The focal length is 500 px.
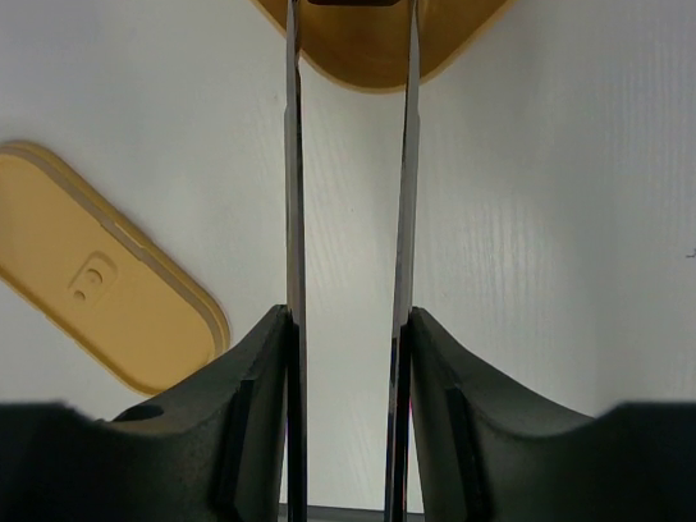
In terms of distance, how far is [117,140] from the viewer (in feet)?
0.90

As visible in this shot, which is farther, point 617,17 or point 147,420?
point 617,17

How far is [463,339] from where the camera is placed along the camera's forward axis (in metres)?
0.28

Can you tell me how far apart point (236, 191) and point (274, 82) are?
63 mm

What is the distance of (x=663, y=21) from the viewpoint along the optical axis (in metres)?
0.19

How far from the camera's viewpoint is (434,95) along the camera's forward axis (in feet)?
0.74

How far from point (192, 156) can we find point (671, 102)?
0.749 feet

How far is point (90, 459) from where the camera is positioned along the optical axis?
4.0 cm

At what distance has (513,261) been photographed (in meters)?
0.25

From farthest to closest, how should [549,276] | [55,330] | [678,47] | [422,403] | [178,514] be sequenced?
[55,330] → [549,276] → [678,47] → [422,403] → [178,514]

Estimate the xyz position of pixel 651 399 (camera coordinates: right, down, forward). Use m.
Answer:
(0.165, 0.075, 0.268)

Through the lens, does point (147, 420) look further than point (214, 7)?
No

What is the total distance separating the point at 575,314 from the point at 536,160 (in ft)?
0.28

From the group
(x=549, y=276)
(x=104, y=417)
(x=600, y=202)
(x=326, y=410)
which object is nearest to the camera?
(x=600, y=202)

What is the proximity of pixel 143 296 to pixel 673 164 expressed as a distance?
29.2 cm

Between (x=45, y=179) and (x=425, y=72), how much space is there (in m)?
0.23

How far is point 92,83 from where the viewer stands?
26.4cm

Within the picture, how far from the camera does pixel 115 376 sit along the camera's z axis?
1.125 feet

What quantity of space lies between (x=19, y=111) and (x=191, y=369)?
0.18 m

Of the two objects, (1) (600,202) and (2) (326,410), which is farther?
(2) (326,410)

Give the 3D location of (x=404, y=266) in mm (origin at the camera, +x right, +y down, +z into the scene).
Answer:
(30, 3, 260)

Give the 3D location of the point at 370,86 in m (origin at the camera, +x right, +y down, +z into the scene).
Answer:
(0.009, -0.070, 0.199)

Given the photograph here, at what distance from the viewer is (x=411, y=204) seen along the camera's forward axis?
0.801ft
